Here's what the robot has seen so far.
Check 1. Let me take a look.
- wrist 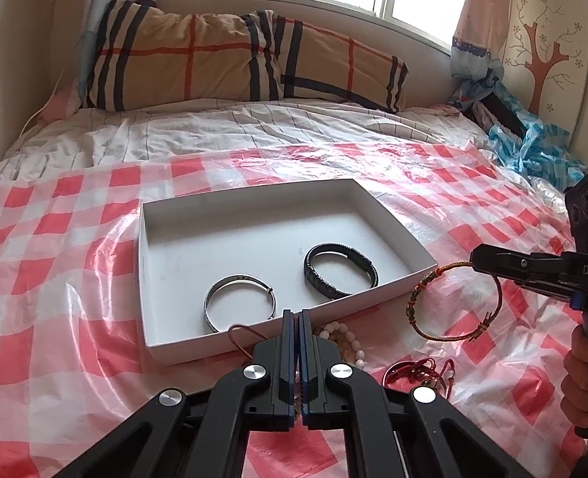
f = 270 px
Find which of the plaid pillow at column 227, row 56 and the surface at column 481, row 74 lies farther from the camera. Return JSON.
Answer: {"estimate": "surface at column 481, row 74"}
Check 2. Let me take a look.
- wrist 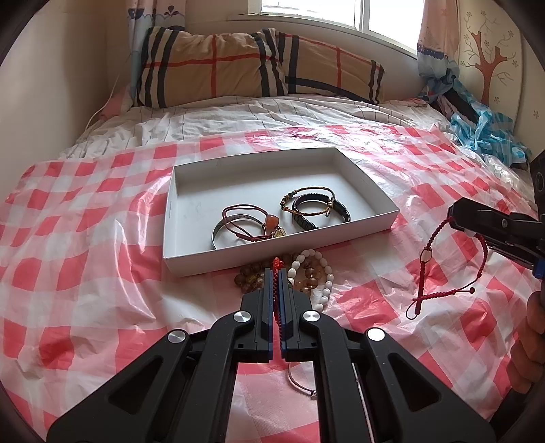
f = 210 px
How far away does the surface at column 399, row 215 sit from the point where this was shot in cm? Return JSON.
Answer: {"estimate_cm": 27.9}
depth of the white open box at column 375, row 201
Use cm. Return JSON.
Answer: {"estimate_cm": 29.2}
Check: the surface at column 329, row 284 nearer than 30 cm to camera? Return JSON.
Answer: {"estimate": true}
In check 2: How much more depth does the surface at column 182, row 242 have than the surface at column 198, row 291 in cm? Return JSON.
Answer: {"estimate_cm": 4.3}
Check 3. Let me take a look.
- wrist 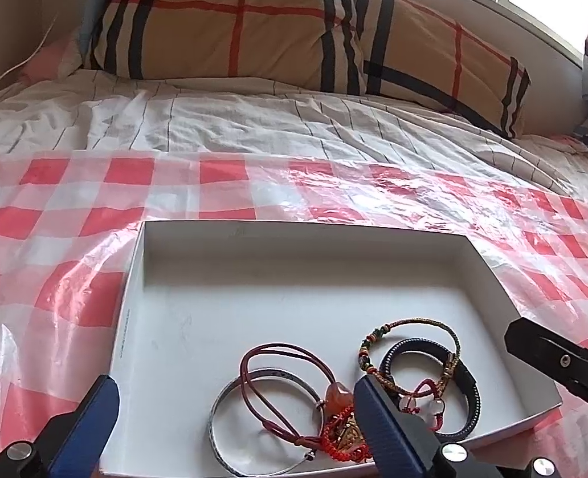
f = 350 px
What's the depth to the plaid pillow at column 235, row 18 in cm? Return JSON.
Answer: {"estimate_cm": 65.2}
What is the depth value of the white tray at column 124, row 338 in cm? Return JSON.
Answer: {"estimate_cm": 17.4}
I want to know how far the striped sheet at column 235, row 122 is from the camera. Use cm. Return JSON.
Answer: {"estimate_cm": 57.3}
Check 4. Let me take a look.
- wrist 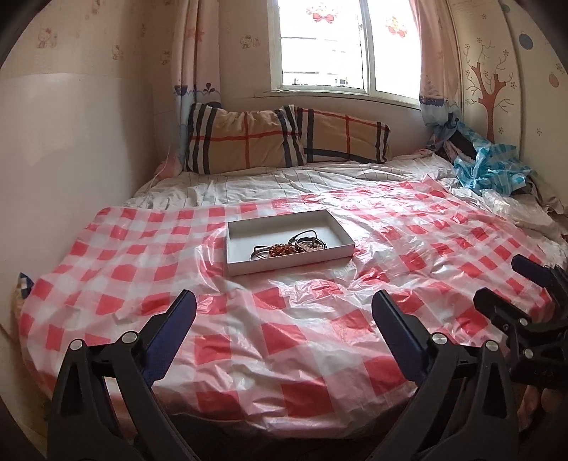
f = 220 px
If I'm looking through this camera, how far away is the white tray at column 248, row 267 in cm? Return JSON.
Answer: {"estimate_cm": 45.4}
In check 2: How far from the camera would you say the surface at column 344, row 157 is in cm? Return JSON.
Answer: {"estimate_cm": 34.3}
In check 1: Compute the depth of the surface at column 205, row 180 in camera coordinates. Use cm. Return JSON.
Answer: {"estimate_cm": 40.8}
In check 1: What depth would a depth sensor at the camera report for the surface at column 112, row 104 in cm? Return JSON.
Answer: {"estimate_cm": 60.7}
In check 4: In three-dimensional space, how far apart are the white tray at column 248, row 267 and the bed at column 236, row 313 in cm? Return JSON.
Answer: {"estimate_cm": 12.5}
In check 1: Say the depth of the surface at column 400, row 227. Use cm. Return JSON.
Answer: {"estimate_cm": 31.5}
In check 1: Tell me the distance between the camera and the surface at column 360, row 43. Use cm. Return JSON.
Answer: {"estimate_cm": 84.3}
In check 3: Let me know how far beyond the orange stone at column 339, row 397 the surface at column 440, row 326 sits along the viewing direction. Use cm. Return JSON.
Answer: {"estimate_cm": 6.2}
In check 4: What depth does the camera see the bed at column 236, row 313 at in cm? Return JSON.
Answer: {"estimate_cm": 34.6}
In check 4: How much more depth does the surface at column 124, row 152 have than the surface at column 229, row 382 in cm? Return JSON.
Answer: {"estimate_cm": 60.7}
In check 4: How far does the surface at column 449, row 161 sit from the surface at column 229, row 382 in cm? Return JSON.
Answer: {"estimate_cm": 169.1}
